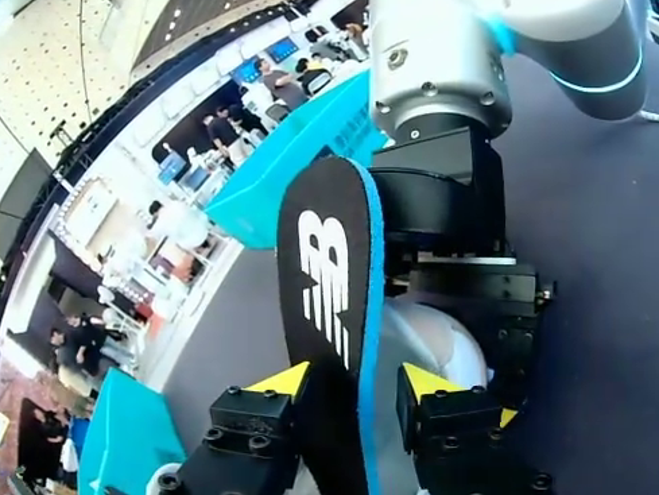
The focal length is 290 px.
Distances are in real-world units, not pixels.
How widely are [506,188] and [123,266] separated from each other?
424.3 centimetres

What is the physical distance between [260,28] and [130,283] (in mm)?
6522

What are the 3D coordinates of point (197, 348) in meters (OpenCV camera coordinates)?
(-0.276, 0.203, 0.517)

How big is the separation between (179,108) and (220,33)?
91.65 inches

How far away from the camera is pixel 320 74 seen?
3.787 meters

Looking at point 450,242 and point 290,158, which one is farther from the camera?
point 290,158

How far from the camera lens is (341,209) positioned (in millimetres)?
101

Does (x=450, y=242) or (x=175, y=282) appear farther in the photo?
(x=175, y=282)

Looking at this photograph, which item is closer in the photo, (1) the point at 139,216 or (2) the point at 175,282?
(2) the point at 175,282

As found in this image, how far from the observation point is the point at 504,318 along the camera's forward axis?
11.8cm

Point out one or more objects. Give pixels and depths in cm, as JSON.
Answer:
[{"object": "insole", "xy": [333, 317], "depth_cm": 10.3}]

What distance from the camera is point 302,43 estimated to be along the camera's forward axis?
583.4 centimetres

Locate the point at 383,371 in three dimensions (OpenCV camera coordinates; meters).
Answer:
(0.022, 0.053, 0.111)

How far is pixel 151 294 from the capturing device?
396.7 centimetres

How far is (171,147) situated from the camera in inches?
191.46

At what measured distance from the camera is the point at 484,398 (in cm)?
7.0

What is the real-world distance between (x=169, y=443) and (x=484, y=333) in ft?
1.588

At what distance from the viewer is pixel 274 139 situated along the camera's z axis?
2.281 feet
